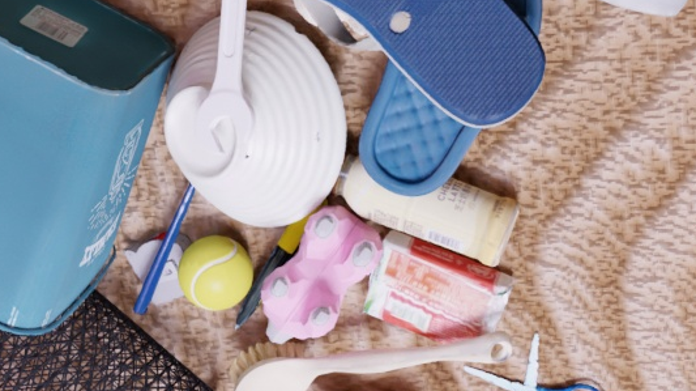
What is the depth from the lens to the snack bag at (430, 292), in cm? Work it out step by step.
Opposite edges: (371, 273), (499, 322)
True span across the line of sight ≈ 11.6 cm
Span in the image = sqrt((499 - 371)^2 + (322 - 273)^2) = 137 px
Focal length ≈ 1200 px
Depth = focal length * true span / span in the image = 1200 * 11.6 / 137 = 101.6 cm
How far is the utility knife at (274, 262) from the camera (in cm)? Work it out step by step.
Opposite edges: (307, 214), (235, 328)
True span across the line of sight ≈ 11.9 cm
Span in the image = sqrt((307 - 235)^2 + (328 - 214)^2) = 135 px
Depth = focal length * true span / span in the image = 1200 * 11.9 / 135 = 105.8 cm
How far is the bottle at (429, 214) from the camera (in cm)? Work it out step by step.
Opposite edges: (344, 172), (510, 236)
True span across the line of sight ≈ 14.4 cm
Span in the image = sqrt((510 - 344)^2 + (236 - 172)^2) = 178 px
Depth = focal length * true span / span in the image = 1200 * 14.4 / 178 = 97.1 cm
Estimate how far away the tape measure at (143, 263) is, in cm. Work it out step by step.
Opposite edges: (154, 238), (154, 305)
True span across the line of sight ≈ 6.1 cm
Span in the image = 305 - 238 = 67 px
Depth = focal length * true span / span in the image = 1200 * 6.1 / 67 = 109.3 cm
